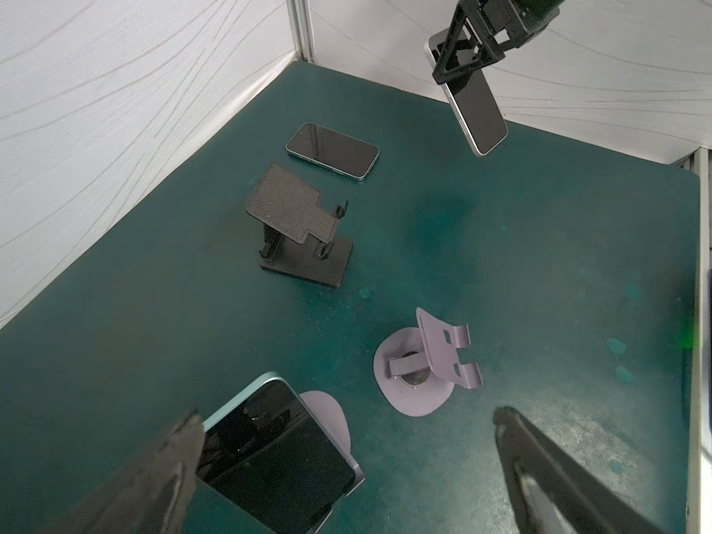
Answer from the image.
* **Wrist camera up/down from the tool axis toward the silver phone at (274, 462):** Down
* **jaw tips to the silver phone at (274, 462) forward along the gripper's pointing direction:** 0.063 metres
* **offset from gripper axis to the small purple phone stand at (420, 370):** 0.076 metres to the right, then 0.143 metres down
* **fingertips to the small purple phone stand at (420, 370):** 0.226 metres
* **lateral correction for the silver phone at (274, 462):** Left
